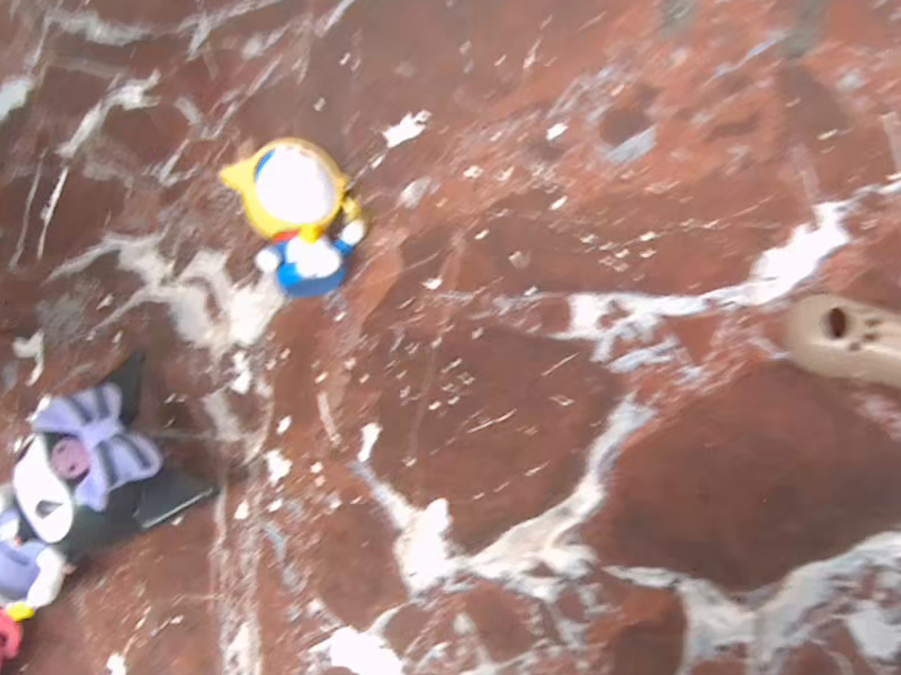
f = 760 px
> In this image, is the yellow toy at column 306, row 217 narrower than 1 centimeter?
No
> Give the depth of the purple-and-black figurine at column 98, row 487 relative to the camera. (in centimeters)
19.5 centimeters
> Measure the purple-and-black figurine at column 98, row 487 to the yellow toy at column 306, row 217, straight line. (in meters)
0.089 meters
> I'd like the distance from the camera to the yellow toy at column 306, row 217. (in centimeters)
22.4 centimeters
